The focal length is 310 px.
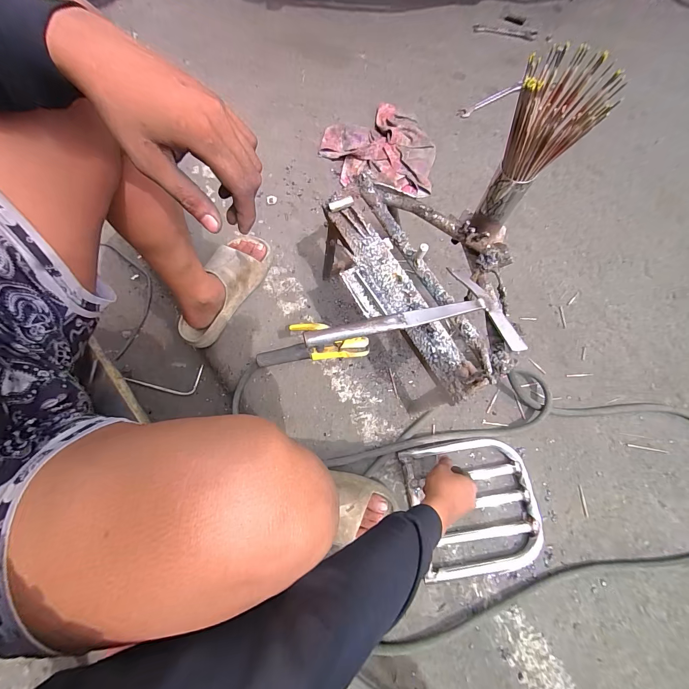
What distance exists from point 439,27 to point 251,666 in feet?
4.837

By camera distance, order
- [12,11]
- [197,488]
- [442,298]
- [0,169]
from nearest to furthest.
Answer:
[197,488]
[12,11]
[0,169]
[442,298]

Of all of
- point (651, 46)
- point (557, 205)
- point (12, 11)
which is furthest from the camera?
point (651, 46)

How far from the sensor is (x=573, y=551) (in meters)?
0.609

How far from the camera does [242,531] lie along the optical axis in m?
0.167

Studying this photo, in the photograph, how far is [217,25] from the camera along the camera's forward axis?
3.473ft

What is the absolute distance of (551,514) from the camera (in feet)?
2.051

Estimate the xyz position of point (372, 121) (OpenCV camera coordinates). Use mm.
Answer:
(80, -645, 907)

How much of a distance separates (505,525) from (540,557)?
0.087m

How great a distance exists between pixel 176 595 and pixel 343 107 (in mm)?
1082

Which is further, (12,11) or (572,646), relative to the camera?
(572,646)

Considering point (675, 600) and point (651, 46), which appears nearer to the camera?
point (675, 600)

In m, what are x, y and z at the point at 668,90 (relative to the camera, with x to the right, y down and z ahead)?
(0.902, -0.707, 0.871)

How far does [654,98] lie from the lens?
866mm

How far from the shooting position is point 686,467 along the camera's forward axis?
2.070ft

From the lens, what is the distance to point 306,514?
0.626 ft

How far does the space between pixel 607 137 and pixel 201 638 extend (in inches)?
49.12

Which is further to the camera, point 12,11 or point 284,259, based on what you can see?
point 284,259

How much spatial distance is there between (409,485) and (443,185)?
0.744 metres

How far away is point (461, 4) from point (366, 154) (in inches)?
25.91

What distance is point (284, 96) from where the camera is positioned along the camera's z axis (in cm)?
92.7

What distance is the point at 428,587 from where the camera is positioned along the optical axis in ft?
1.978

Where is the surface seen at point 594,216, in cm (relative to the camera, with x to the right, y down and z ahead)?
(62.7, -32.2, 78.6)
